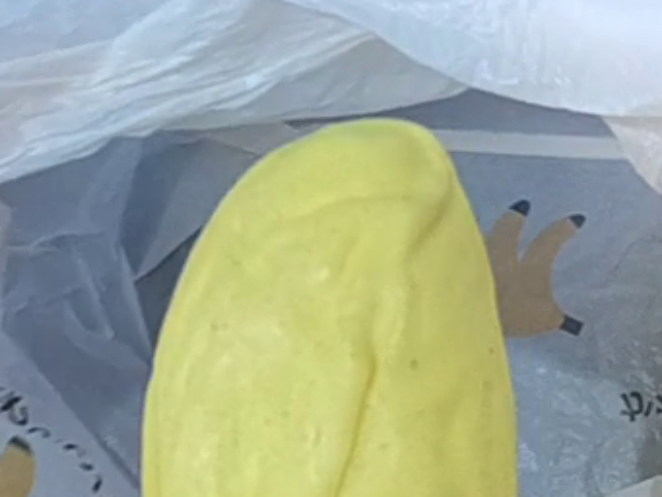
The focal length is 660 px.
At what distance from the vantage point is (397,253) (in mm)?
70

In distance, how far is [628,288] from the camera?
0.718 feet

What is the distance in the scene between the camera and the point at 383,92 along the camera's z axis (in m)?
0.15

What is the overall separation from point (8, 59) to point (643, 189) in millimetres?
224

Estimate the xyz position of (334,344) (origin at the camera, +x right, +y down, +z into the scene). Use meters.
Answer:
(0.000, 0.010, 0.066)

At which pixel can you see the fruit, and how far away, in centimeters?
(329, 406), 6.5 centimeters

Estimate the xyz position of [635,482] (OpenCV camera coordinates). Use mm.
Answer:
(95, 74, 183)

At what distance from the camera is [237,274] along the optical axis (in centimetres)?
7.3

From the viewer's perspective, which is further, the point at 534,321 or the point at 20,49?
the point at 534,321

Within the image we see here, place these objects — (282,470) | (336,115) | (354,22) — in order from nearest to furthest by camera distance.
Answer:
(282,470), (354,22), (336,115)

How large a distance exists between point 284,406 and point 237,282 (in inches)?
0.60

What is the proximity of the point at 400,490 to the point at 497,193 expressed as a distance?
0.699 ft

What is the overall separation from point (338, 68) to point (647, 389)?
14.4 cm

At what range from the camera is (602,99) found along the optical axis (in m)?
0.11

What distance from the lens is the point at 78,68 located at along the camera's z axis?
0.14 metres

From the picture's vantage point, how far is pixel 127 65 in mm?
143

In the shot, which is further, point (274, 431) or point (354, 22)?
point (354, 22)

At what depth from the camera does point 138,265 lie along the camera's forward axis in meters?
0.30
